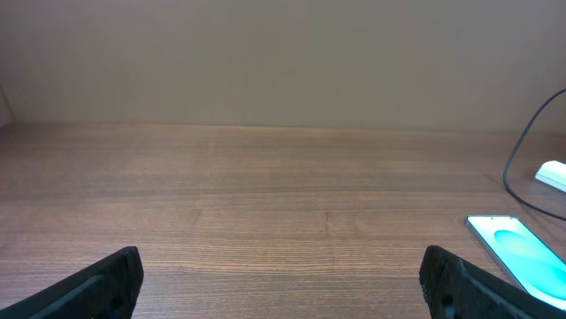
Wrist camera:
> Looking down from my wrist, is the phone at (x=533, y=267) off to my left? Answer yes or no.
No.
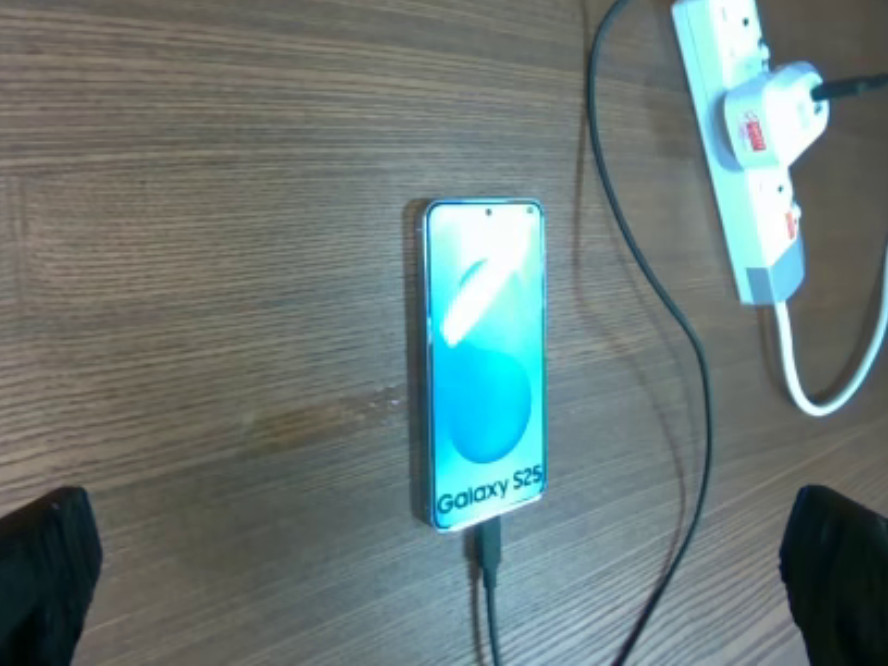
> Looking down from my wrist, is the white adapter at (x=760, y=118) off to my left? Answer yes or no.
No.
